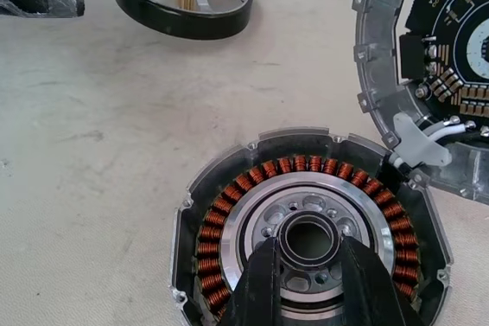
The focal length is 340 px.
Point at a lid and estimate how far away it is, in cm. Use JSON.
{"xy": [193, 15], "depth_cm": 20.0}
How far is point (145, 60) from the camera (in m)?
0.212
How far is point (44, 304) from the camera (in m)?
0.131
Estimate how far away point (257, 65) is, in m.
0.208
